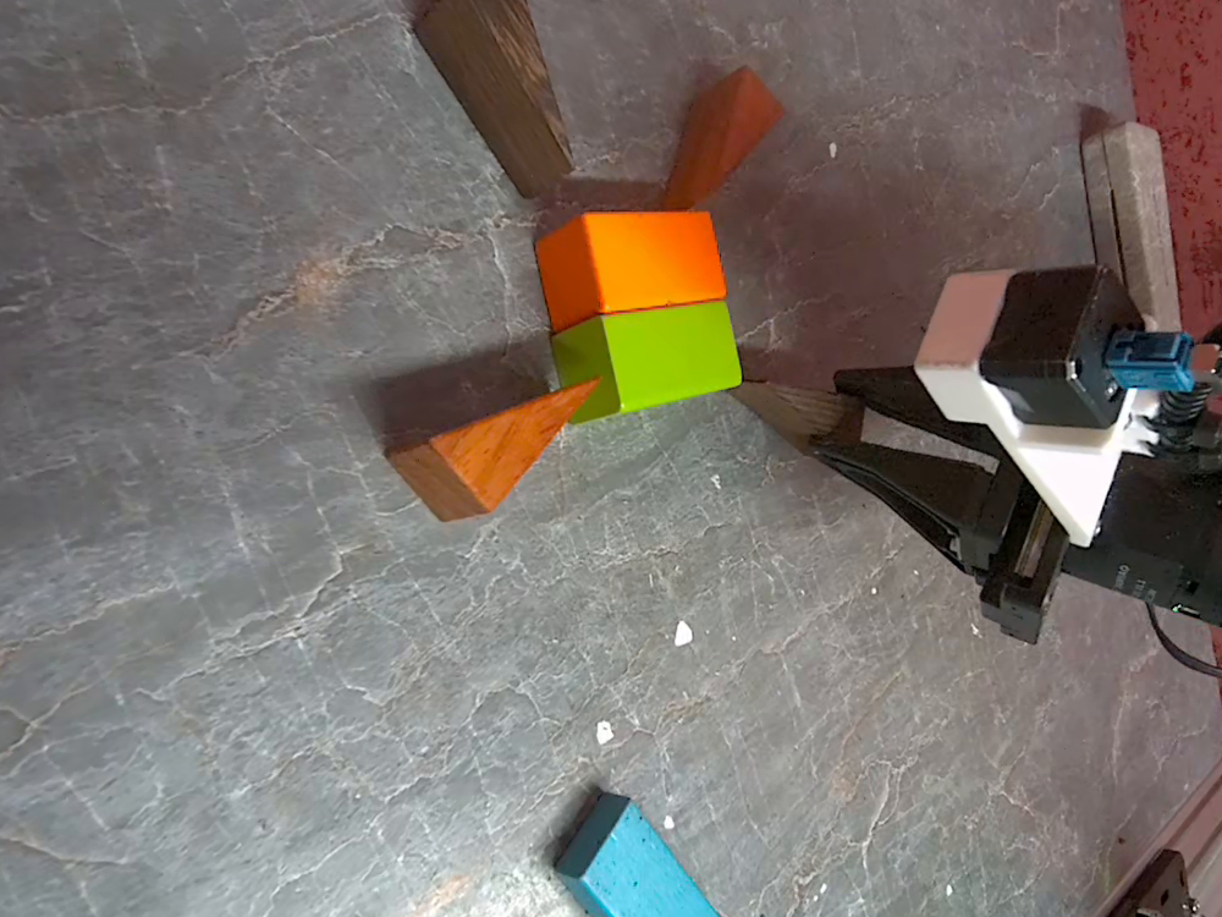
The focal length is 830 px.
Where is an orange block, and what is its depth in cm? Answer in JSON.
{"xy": [617, 259], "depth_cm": 26.7}
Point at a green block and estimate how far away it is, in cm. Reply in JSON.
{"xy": [659, 356], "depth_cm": 27.6}
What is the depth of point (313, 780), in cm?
22.0
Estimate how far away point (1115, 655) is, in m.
0.570
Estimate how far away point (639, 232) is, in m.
0.274
